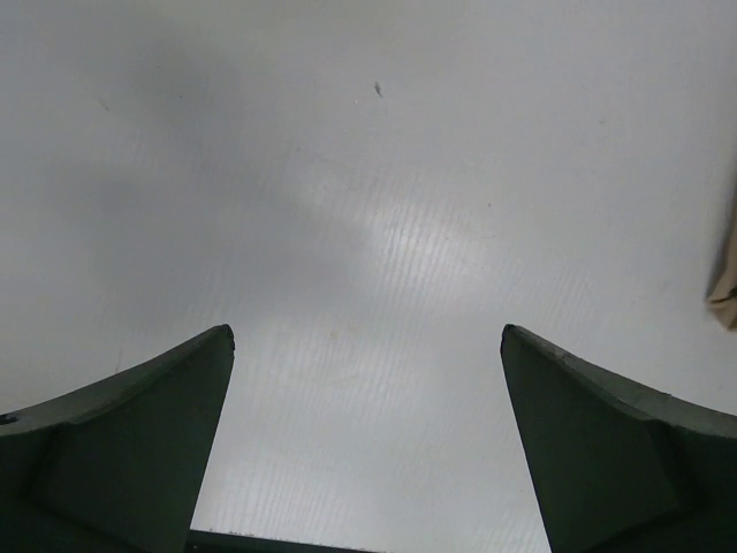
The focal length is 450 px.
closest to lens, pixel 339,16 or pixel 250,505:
pixel 339,16
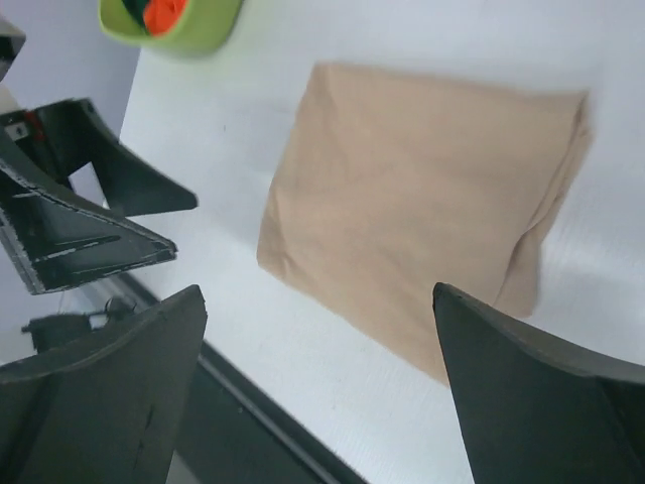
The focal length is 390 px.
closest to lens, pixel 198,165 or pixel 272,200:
pixel 272,200
